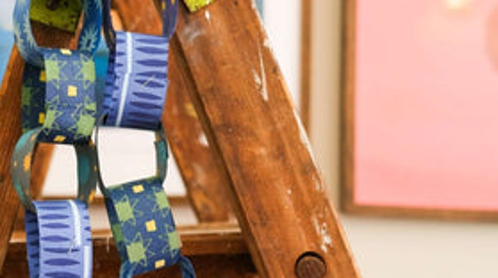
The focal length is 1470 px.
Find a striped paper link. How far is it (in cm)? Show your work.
Location: (136, 81)
Opposite edges: (131, 127), (141, 34)
Size in the image = sqrt((141 - 131)**2 + (127 - 34)**2) = 94 px
Real size ~ 6.3 cm
Distance from the camera = focal length * real size / size in the image = 1470 * 6.3 / 94 = 98.5 cm
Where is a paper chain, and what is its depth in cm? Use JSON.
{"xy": [70, 227], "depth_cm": 98.3}
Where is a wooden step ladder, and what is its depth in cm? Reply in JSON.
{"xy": [259, 269], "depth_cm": 100.6}
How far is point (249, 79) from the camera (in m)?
1.014
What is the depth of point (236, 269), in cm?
114.3
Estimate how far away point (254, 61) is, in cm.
101.7
